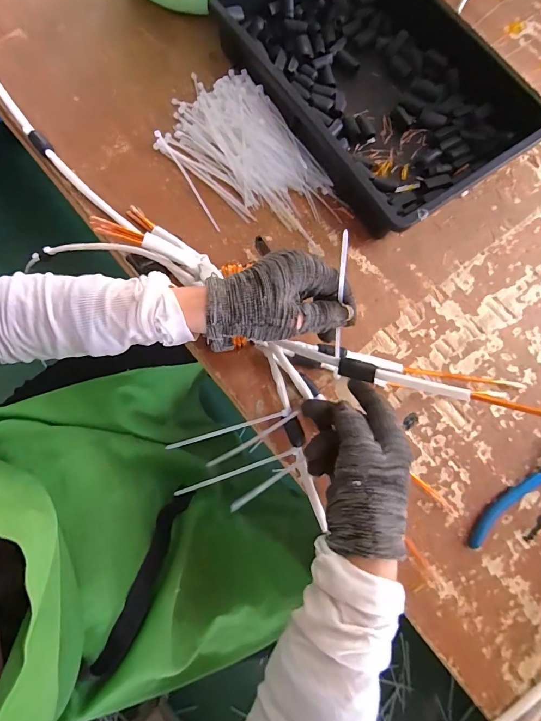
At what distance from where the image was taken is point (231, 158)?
41.2 centimetres

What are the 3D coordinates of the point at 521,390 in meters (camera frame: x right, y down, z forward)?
(0.267, 0.027, 0.430)

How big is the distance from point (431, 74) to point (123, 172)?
16.17 inches

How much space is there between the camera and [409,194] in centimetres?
44.0

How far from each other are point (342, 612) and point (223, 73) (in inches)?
21.93

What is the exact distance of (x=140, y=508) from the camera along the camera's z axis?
46.0 centimetres

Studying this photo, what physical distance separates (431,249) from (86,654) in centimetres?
56.9

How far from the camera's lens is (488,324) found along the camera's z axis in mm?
439

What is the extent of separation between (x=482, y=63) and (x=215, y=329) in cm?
49.4

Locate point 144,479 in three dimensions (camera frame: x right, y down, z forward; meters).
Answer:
(-0.170, 0.153, 0.481)

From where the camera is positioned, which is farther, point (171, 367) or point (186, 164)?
point (171, 367)

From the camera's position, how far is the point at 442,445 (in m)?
0.410

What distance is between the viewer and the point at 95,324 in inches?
11.14

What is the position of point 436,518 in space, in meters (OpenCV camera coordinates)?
(0.160, 0.153, 0.398)

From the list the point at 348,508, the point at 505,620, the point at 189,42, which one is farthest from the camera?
the point at 189,42

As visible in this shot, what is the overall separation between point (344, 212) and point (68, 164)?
337mm

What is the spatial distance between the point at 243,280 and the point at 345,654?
25.7 centimetres

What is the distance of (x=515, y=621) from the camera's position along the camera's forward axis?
1.297 ft

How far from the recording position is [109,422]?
455mm

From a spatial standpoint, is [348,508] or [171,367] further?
[171,367]

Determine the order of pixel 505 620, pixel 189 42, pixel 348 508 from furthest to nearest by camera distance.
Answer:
pixel 189 42
pixel 505 620
pixel 348 508

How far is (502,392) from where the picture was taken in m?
0.426
